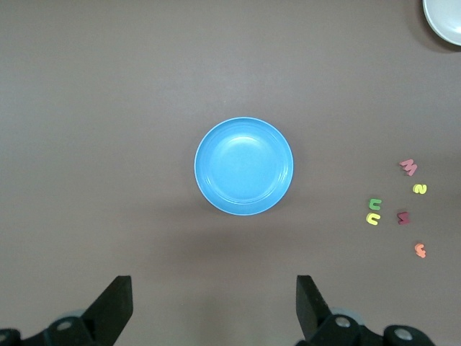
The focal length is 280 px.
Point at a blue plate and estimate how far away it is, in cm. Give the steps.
Position in the image: (243, 158)
Endpoints: (194, 166), (292, 166)
Size in pixels = 292 - 194 = 98 px
Real size ≈ 19.6 cm
Distance from the camera = focal length * real size / size in pixels = 280 * 19.6 / 98 = 56.0 cm
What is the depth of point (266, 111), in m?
0.566
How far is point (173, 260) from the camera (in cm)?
61.1
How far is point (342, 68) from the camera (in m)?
0.555
